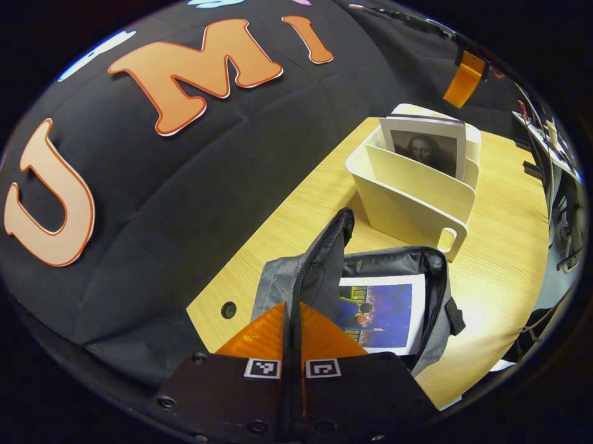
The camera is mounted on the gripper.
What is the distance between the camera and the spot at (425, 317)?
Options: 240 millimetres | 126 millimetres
240 millimetres
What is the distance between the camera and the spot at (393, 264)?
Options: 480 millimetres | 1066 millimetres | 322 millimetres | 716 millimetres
322 millimetres
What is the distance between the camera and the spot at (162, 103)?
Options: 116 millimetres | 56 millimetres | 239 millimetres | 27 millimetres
239 millimetres
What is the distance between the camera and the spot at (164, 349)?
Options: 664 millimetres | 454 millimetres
454 millimetres
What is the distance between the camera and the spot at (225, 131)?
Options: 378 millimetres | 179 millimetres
378 millimetres
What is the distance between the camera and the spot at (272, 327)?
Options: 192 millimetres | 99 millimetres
99 millimetres
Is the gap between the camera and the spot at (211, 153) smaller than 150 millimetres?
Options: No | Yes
No
